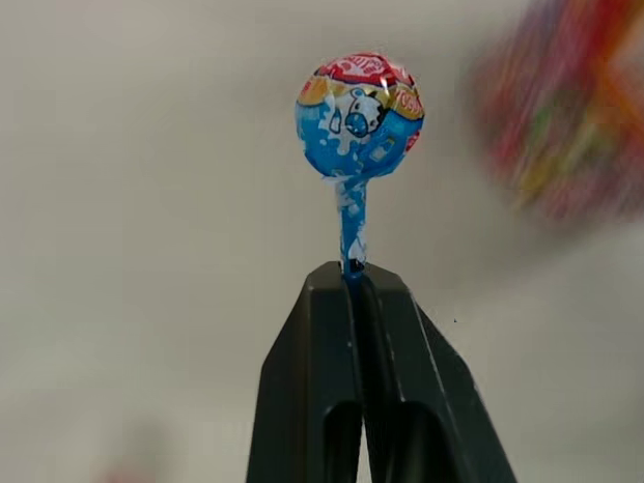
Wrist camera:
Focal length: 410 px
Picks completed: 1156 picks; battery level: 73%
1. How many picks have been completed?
1156 picks have been completed.
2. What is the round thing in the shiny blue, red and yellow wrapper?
It is a wrapped lollipop with a cartoon cow on it.
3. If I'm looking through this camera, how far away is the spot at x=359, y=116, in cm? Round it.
roughly 9 cm
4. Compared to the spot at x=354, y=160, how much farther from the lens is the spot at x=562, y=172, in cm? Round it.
roughly 12 cm
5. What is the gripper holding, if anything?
The gripper is holding a lollipop by its stick end.
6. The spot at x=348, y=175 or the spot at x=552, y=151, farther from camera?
the spot at x=552, y=151
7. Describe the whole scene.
A dark gripper holds a wrapped lollipop upright in the view, over a pale, plain surface. A blurry, colourful object, mostly red with some yellow and green, is at the upper right. A small blurry reddish patch shows at the bottom left edge.
